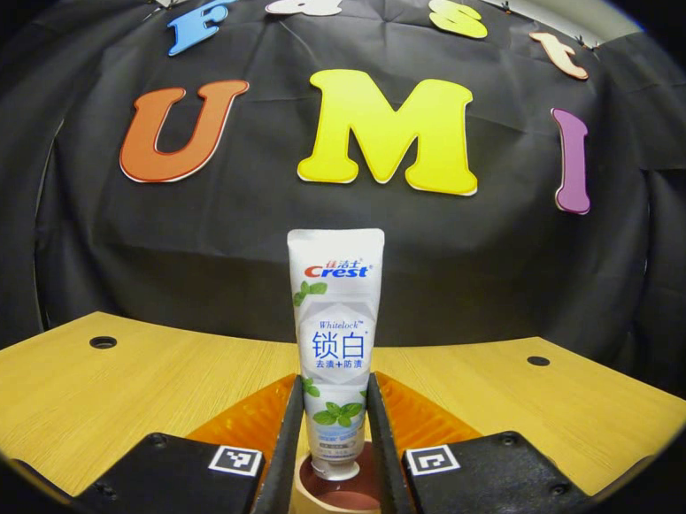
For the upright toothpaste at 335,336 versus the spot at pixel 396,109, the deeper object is the spot at pixel 396,109.
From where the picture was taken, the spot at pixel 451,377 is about 372 mm away.
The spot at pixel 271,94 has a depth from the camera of 465 mm.
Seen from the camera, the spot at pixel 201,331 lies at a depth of 451 mm.
